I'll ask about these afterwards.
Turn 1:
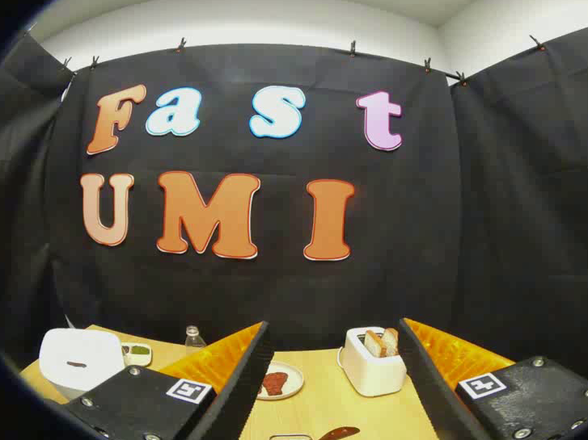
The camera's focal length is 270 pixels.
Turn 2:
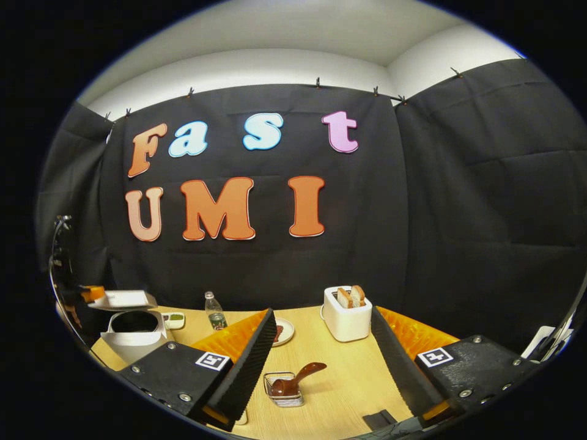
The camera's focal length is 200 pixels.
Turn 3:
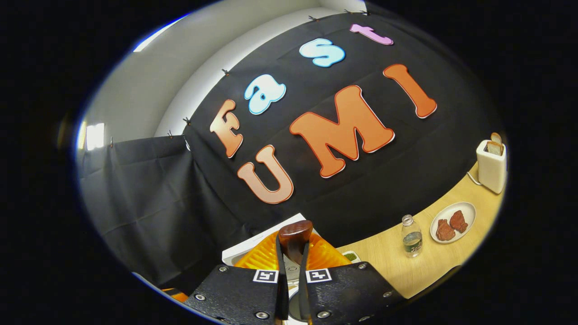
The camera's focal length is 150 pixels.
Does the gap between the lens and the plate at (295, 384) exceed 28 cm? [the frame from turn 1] Yes.
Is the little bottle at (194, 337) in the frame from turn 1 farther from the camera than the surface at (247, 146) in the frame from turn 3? No.
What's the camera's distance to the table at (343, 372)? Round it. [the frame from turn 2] 35 cm.
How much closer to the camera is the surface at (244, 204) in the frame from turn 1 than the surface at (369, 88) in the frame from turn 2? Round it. 49 cm.
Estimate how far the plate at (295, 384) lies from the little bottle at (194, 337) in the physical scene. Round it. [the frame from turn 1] 29 cm.
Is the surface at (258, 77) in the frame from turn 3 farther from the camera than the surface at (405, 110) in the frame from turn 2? No.
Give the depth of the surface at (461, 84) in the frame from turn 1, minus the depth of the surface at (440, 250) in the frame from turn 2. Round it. 17 cm.
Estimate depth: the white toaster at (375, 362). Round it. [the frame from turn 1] 47 cm.
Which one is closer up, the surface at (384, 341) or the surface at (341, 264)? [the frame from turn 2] The surface at (384, 341).
